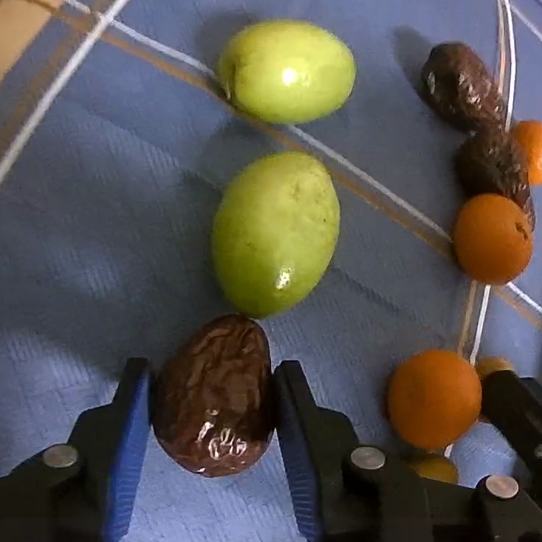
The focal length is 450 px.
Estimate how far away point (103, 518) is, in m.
0.066
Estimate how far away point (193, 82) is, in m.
0.158
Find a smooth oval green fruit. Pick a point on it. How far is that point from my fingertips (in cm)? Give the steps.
Where the fingertips would meet: pixel (206, 369), depth ≈ 13.1 cm
Smooth oval green fruit: pixel (275, 227), depth ≈ 12.0 cm
Ahead = object depth - fingertip depth = 12.0 - 13.1 = -1.1 cm
Right of the fingertips ≈ 1.9 cm
Down from the fingertips ≈ -4.1 cm
Straight-line distance = √(ahead² + right² + down²) = √((-1.1)² + 1.9² + (-4.1)²) = 4.7 cm
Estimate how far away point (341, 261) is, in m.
0.158
